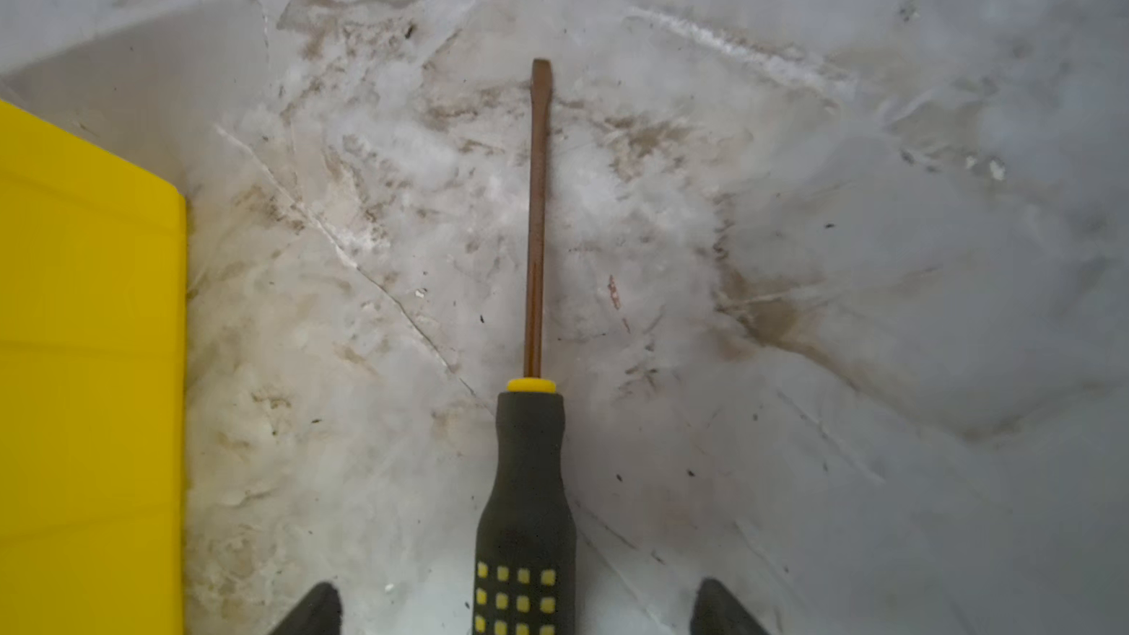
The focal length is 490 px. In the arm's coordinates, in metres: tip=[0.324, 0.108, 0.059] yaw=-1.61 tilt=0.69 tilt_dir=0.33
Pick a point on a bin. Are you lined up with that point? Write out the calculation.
Bin: at (8, 388)
Spot straight below the gripper: (538, 572)
Gap right in the image ~ -0.129 m
Gap up in the image ~ 0.041 m
Image right, in the arm's axes = (cos(yaw), sin(yaw)) = (cos(-1.61), sin(-1.61)) = (-0.039, -0.999)
Image up, in the arm's axes = (-sin(yaw), cos(yaw)) = (0.999, -0.039)
Move = gap right * image right + gap up * image up = -0.129 * (-0.039, -0.999) + 0.041 * (0.999, -0.039) = (0.046, 0.127) m
Goal = tip + move = (0.324, 0.108) + (0.046, 0.127) = (0.370, 0.235) m
Distance to move = sqrt(0.046**2 + 0.127**2) = 0.135 m
Lined up (within 0.02 m)? 0.135 >= 0.02, so no
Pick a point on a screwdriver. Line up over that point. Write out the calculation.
Screwdriver: at (524, 501)
Spot straight below the gripper: (538, 572)
Gap right in the image ~ -0.004 m
Gap up in the image ~ 0.015 m
Image right, in the arm's axes = (cos(yaw), sin(yaw)) = (cos(-1.61), sin(-1.61)) = (-0.039, -0.999)
Image up, in the arm's axes = (-sin(yaw), cos(yaw)) = (0.999, -0.039)
Move = gap right * image right + gap up * image up = -0.004 * (-0.039, -0.999) + 0.015 * (0.999, -0.039) = (0.015, 0.003) m
Goal = tip + move = (0.324, 0.108) + (0.015, 0.003) = (0.339, 0.111) m
Distance to move = sqrt(0.015**2 + 0.003**2) = 0.015 m
Lined up to begin with (within 0.02 m)? 0.015 < 0.02, so yes
